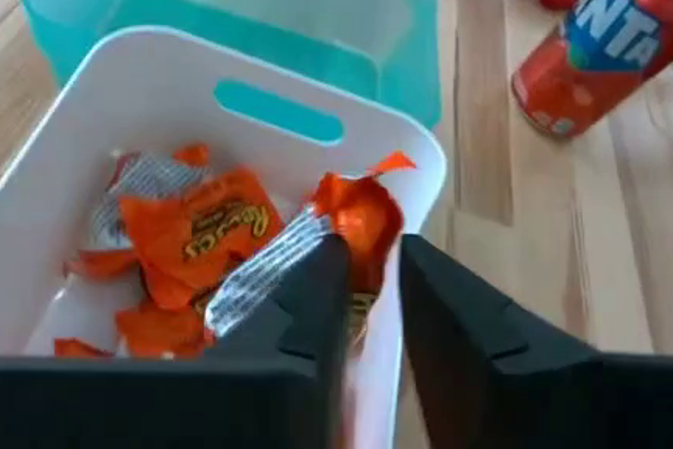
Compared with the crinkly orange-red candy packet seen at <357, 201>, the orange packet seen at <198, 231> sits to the left in the photo.
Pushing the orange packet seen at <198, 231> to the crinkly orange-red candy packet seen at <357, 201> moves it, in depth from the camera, closer
